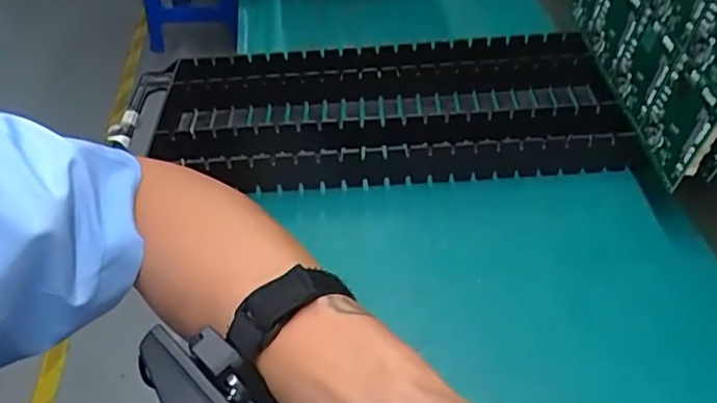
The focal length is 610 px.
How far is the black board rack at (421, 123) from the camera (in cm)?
46.9
